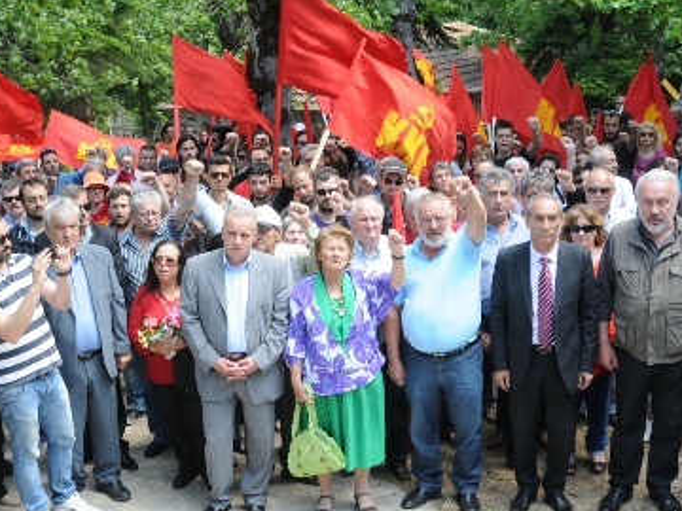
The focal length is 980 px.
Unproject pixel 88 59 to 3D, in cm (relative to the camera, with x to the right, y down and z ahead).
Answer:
(-659, -511, 2508)

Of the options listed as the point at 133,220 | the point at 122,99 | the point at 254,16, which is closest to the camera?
the point at 133,220

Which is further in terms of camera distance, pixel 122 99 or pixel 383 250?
pixel 122 99

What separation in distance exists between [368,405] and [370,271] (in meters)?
0.85

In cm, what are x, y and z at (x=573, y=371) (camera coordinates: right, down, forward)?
(144, 72, 626)

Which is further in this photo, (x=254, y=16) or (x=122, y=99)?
(x=122, y=99)

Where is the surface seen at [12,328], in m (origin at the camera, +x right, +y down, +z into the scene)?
(-1.93, 0.43, 5.70)

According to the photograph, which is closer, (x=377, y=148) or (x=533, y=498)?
(x=533, y=498)

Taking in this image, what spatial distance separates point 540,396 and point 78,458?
313 cm

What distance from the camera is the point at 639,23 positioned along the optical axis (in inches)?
706

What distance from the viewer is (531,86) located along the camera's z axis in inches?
486

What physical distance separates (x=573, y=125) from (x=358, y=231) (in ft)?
23.4

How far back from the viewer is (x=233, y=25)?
59.8ft

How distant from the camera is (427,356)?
21.0ft

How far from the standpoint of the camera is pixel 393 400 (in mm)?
7018

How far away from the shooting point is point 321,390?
6188 mm

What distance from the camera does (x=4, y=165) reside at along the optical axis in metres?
17.0

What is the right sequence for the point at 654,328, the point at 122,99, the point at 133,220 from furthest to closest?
the point at 122,99 → the point at 133,220 → the point at 654,328

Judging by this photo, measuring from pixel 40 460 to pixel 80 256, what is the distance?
1.79m

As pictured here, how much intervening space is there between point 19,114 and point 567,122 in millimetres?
7319

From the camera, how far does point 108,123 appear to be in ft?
98.7

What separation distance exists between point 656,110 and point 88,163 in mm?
7047

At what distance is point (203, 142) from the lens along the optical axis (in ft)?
49.1
